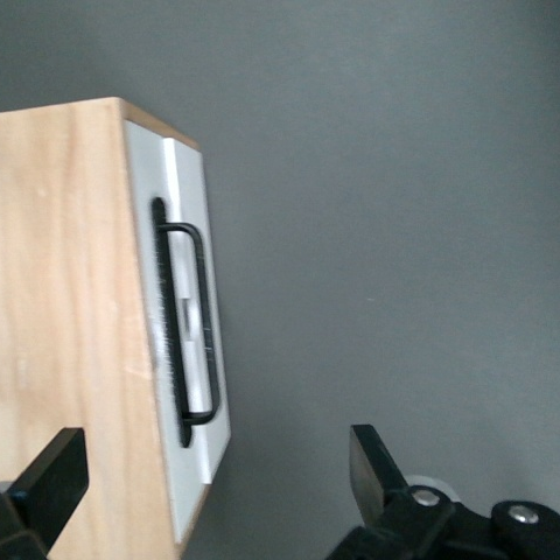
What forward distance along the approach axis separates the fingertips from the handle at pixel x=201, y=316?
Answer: about 22.7cm
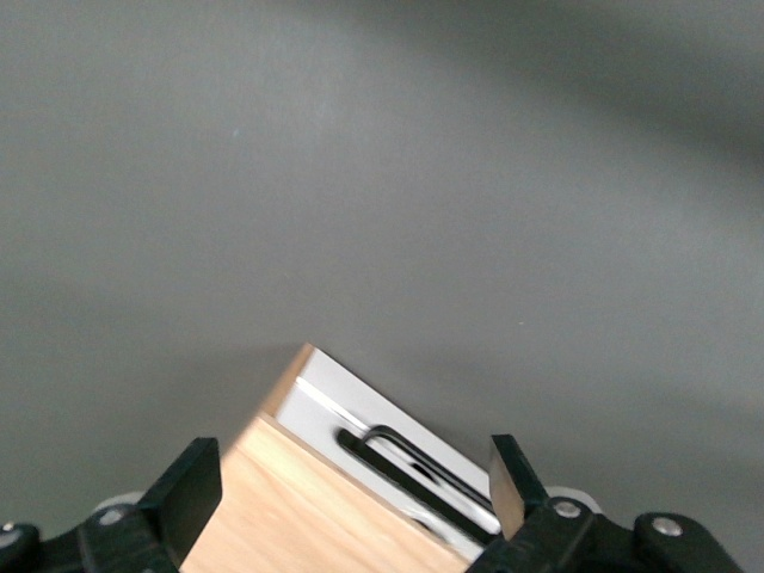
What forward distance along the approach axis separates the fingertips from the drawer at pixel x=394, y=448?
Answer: about 26.1cm
